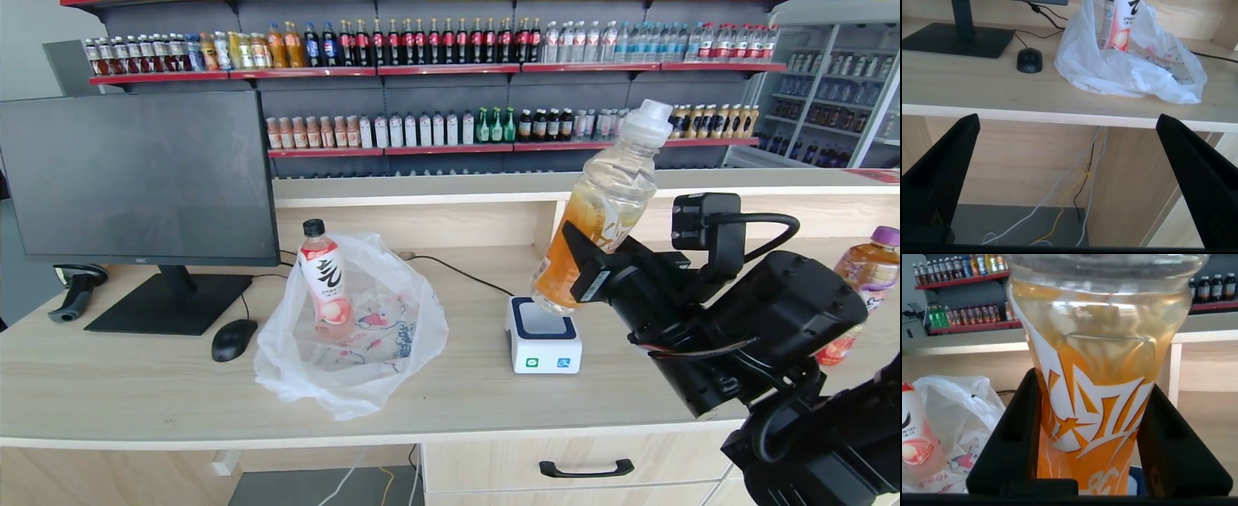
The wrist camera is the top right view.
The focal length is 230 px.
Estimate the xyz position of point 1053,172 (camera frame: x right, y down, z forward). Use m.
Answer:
(-0.080, 0.232, 1.134)

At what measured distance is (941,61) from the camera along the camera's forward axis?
1.483 ft

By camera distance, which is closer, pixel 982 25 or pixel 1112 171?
pixel 982 25

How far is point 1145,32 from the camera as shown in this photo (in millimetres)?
569

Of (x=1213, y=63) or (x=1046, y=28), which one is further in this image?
(x=1046, y=28)

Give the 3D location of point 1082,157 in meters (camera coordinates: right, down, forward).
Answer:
(0.057, 0.146, 1.069)

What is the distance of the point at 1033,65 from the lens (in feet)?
1.484

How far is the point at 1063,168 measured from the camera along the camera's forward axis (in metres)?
1.119

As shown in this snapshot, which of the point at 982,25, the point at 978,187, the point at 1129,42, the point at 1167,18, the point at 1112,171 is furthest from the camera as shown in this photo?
the point at 978,187

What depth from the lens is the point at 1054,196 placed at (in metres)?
1.239

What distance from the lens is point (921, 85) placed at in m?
0.364

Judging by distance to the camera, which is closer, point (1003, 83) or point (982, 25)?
point (1003, 83)

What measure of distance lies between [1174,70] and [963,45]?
47.0 centimetres

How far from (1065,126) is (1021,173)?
0.355m

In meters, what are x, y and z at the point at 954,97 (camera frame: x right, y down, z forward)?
(-0.178, -0.043, 0.347)

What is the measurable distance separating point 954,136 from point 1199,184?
0.108 m

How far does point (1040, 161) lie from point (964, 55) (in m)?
0.688

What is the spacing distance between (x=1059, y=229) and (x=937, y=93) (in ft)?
3.425

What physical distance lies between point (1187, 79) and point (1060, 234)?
3.290 ft

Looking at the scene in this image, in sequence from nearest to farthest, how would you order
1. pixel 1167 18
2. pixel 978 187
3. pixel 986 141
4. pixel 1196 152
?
1. pixel 1196 152
2. pixel 1167 18
3. pixel 986 141
4. pixel 978 187

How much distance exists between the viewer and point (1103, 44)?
1.583 feet

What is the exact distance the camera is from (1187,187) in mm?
108

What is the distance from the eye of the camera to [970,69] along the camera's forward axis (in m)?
0.435
